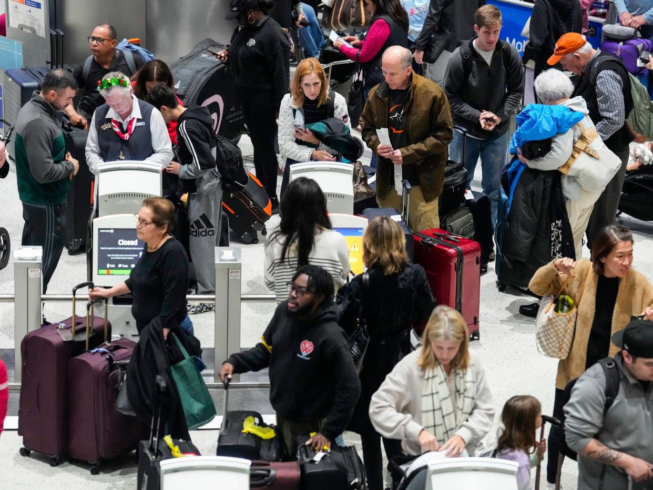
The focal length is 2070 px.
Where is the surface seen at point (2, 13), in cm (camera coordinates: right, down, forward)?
(-416, -297, 2661)

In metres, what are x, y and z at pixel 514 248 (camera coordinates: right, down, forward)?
(1.44, 0.03, 15.89)

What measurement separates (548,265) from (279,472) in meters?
2.51

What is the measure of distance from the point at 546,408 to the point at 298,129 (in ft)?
9.81

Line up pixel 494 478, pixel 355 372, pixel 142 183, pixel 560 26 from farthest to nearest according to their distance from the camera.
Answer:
pixel 560 26 > pixel 142 183 > pixel 355 372 > pixel 494 478

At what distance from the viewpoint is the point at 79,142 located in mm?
17234

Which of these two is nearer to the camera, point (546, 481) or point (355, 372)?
point (355, 372)

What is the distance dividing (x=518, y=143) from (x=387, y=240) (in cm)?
505

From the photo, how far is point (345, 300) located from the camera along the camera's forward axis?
1045 cm

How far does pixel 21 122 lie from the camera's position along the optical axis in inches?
567

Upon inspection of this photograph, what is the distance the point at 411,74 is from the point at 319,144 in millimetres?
832

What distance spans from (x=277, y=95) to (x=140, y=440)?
26.7ft

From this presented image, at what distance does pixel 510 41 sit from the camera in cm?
2373

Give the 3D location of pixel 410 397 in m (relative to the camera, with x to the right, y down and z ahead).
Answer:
(0.36, 0.66, 8.99)

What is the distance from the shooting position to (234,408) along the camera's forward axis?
12.8 metres

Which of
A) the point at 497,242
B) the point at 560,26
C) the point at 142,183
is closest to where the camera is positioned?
the point at 142,183

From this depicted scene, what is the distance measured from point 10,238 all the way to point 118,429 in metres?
7.09

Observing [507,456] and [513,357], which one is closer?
[507,456]

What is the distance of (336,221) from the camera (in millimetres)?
13164

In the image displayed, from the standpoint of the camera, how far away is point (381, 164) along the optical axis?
15477 millimetres

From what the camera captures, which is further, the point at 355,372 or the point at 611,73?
the point at 611,73

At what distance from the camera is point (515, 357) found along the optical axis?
574 inches

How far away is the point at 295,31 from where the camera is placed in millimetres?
26719
